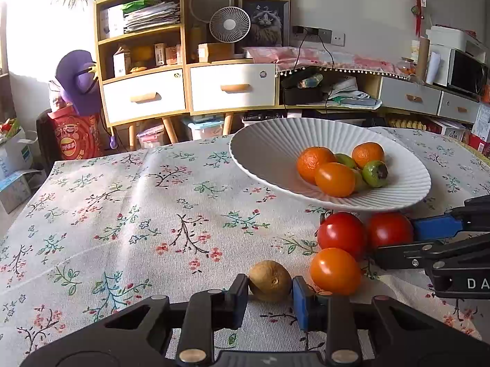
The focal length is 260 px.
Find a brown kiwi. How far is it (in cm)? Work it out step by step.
Location: (270, 280)
Endpoints: (267, 260), (274, 303)
Size in pixels = sqrt((274 - 267)^2 + (303 - 260)^2) = 44 px
Actual size ≈ 2.6 cm
Depth = focal length * actual size / size in pixels = 260 * 2.6 / 44 = 15.4 cm
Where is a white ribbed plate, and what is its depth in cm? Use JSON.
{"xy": [263, 147], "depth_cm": 27.2}
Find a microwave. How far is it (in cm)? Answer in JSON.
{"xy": [464, 71], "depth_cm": 100.7}
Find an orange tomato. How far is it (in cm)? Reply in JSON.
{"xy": [334, 270], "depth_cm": 15.2}
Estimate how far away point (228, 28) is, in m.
0.88
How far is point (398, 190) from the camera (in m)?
0.22
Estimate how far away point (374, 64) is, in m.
1.02
